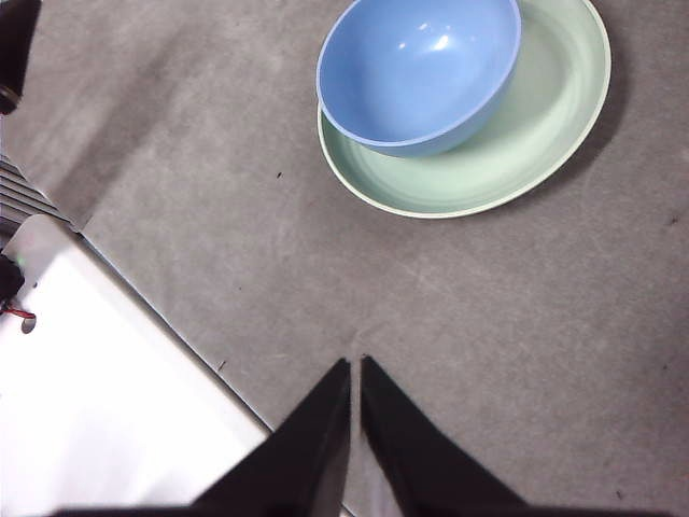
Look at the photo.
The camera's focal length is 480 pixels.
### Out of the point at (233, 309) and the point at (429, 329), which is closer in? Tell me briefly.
That would be the point at (429, 329).

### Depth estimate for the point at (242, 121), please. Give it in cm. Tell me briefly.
Estimated at 43.5 cm.

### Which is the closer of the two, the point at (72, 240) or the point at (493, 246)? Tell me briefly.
The point at (493, 246), it seems.

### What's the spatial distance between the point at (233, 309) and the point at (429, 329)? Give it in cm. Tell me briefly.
It comes to 15.6 cm.

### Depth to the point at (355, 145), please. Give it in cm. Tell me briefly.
Around 37.7 cm.

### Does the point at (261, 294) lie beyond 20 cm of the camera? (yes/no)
yes

